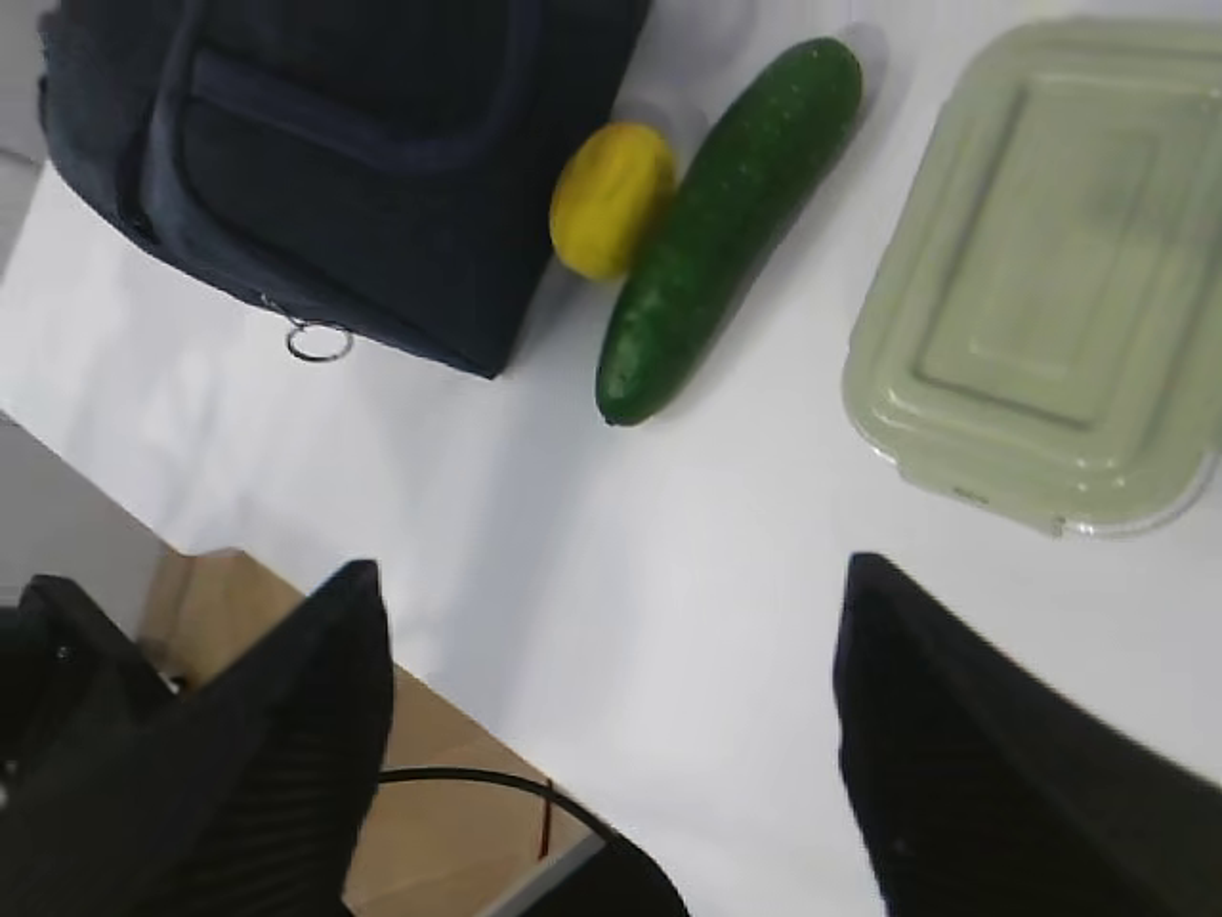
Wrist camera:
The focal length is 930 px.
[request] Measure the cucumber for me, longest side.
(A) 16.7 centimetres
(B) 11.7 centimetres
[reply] (A)
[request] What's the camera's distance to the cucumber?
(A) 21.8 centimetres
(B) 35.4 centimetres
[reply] (B)
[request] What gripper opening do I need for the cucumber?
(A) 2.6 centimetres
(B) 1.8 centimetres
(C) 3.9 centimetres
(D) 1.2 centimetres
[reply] (C)
